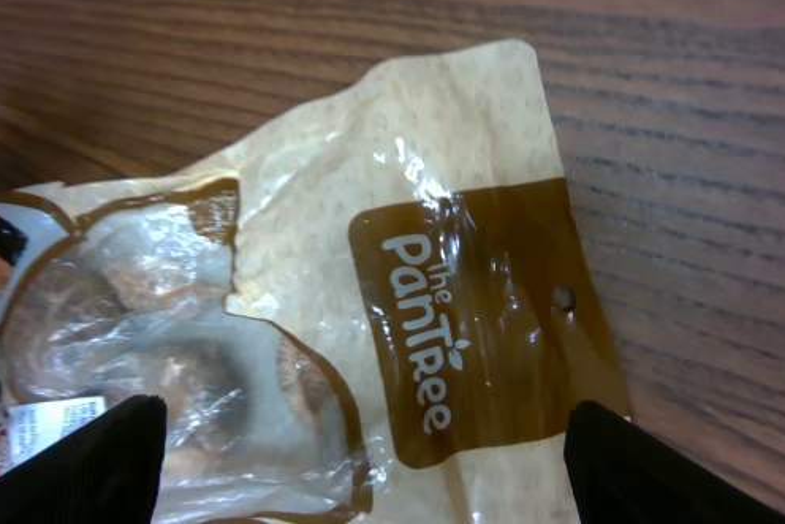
offset to the packet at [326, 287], gripper frame: 1.2 centimetres left, 0.1 centimetres up and 5.0 centimetres forward.
the white barcode label side relative to gripper (left/right): Left.
approach-axis distance from the fingertips to the white barcode label: 6.1 centimetres.
